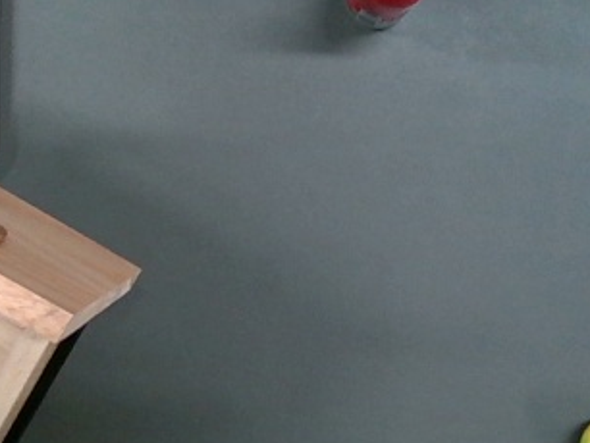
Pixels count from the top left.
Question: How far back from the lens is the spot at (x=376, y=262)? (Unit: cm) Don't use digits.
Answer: sixty-two centimetres

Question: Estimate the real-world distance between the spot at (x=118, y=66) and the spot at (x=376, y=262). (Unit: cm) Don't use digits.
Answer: twenty-seven centimetres

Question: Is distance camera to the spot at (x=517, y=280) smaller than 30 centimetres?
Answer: no

